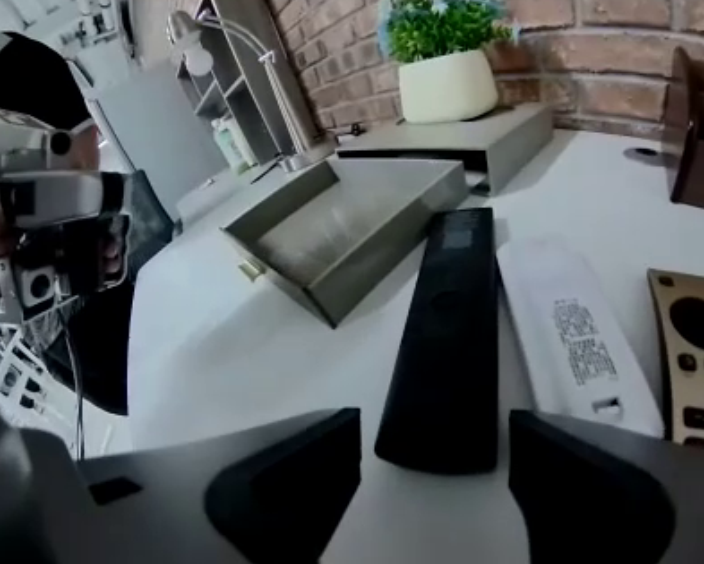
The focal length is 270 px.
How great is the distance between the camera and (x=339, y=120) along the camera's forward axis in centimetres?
69.1

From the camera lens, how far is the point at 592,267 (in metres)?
0.13

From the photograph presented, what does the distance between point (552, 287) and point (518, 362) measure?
0.04m

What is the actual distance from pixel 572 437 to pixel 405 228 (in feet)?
0.57

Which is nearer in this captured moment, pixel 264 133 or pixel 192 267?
pixel 192 267

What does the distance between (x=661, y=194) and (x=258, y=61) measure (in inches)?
34.60

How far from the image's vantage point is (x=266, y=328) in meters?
0.22

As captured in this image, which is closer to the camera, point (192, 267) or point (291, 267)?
point (291, 267)

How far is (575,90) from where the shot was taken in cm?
23.7

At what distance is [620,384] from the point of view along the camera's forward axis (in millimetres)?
67

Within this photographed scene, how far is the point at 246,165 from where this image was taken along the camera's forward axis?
102.7 centimetres

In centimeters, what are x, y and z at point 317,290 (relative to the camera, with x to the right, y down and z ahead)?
(-2.1, 0.5, 17.1)

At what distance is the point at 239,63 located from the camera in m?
0.61

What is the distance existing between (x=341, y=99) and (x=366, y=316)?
65.9cm

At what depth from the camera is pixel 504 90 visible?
32.0 centimetres

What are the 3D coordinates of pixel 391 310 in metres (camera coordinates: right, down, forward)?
(0.025, 0.019, 0.177)

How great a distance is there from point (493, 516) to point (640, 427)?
0.218ft

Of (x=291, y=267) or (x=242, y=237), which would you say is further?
(x=242, y=237)

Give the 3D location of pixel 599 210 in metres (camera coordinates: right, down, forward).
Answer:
(0.192, -0.060, 0.154)

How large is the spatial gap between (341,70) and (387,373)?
686mm

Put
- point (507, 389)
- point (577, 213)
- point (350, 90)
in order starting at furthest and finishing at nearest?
point (350, 90)
point (577, 213)
point (507, 389)

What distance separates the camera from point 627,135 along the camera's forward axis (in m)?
0.21

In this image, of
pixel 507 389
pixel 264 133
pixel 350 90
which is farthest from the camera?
pixel 264 133
